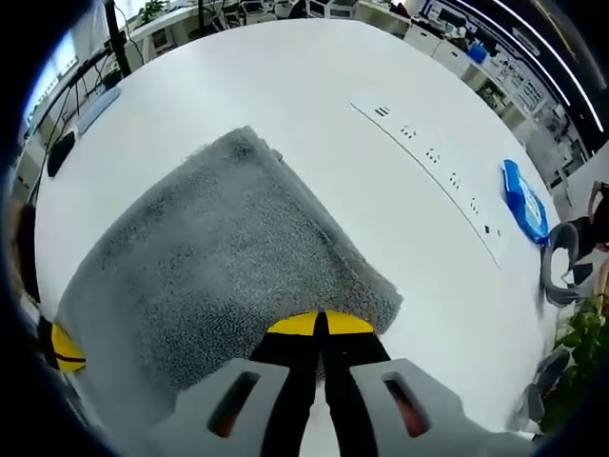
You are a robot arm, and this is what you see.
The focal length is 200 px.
The picture puts the towel seen at (219, 257) at a depth of 4.5 inches.
The towel seen at (219, 257) and point (399, 341) sit about 5.7 inches from each other.
From where the picture was taken, point (211, 135) is about 6.6 inches away.
For point (260, 330) versus point (479, 175), closer to the camera is point (260, 330).
